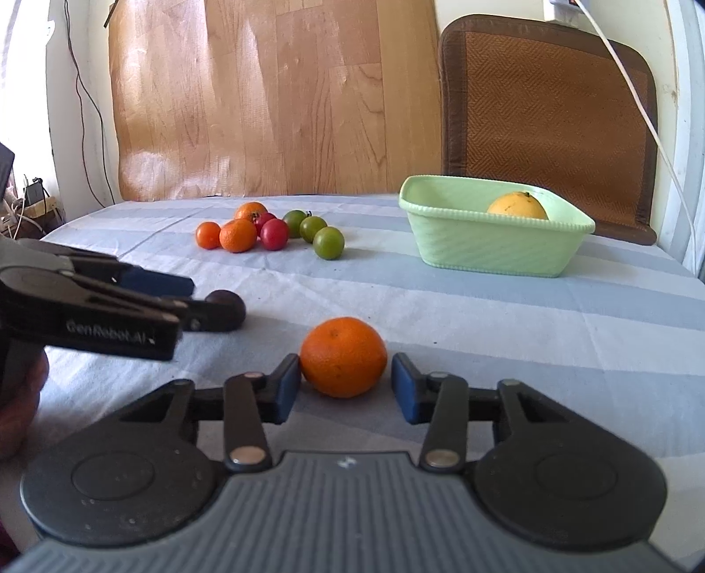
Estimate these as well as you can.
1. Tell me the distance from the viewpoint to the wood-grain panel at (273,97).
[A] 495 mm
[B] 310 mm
A
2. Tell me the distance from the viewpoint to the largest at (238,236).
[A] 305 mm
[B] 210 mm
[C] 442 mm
A
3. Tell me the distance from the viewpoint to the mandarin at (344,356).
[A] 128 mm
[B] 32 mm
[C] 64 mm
A
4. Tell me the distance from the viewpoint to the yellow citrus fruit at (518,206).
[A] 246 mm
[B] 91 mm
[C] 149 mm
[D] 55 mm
A
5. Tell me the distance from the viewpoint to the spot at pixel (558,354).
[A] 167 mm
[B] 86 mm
A
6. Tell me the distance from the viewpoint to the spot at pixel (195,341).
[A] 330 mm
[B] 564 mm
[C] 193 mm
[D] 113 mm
C
